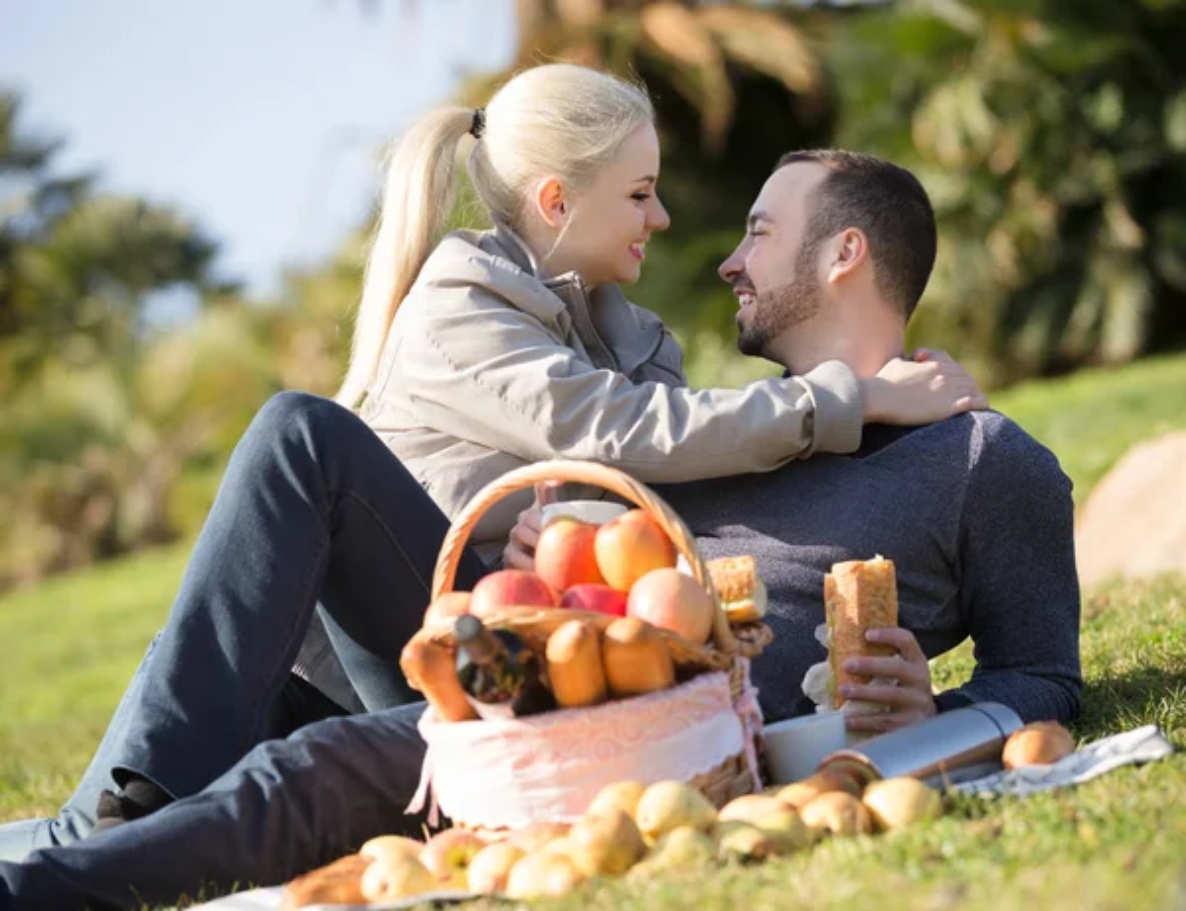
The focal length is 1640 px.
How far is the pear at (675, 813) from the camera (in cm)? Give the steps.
Endpoints: (634, 813), (717, 813)
Real size ≈ 14.2 cm
Size in pixels = 717 − 634 = 83 px
Depth = focal length × real size / size in pixels = 1640 × 14.2 / 83 = 280.6 cm
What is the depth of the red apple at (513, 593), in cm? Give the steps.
Endpoints: (468, 610), (557, 598)
Real size ≈ 16.5 cm
Size in pixels = √((557 − 468)² + (610 − 598)²) = 90 px
Depth = focal length × real size / size in pixels = 1640 × 16.5 / 90 = 300.7 cm
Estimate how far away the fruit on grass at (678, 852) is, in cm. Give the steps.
Endpoints: (632, 868), (717, 850)
Real size ≈ 14.4 cm
Size in pixels = √((717 − 632)² + (868 − 850)²) = 87 px
Depth = focal length × real size / size in pixels = 1640 × 14.4 / 87 = 271.4 cm
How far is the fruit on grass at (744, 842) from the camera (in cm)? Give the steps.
Endpoints: (717, 844), (781, 844)
Real size ≈ 10.6 cm
Size in pixels = 781 − 717 = 64 px
Depth = focal length × real size / size in pixels = 1640 × 10.6 / 64 = 271.6 cm
